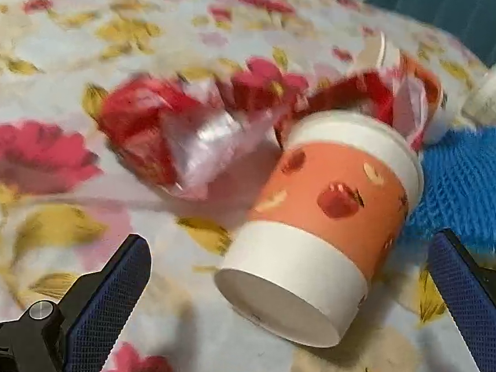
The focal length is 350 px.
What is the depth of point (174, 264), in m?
0.148
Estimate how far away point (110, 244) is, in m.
0.144
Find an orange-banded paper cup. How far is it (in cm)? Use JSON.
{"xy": [318, 229], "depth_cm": 11.6}
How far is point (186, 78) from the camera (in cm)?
26.2
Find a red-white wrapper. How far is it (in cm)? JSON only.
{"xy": [167, 131], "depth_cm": 16.2}
